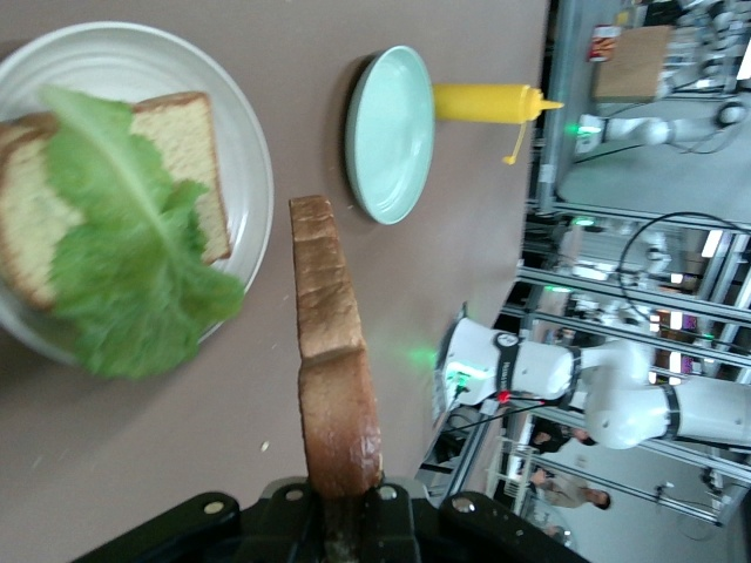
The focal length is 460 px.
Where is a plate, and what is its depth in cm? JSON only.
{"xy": [390, 131], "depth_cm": 55.6}
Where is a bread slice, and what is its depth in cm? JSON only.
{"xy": [176, 120], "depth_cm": 28.1}
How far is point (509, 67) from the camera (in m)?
1.009
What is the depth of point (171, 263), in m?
0.280
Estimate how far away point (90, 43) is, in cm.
24.0
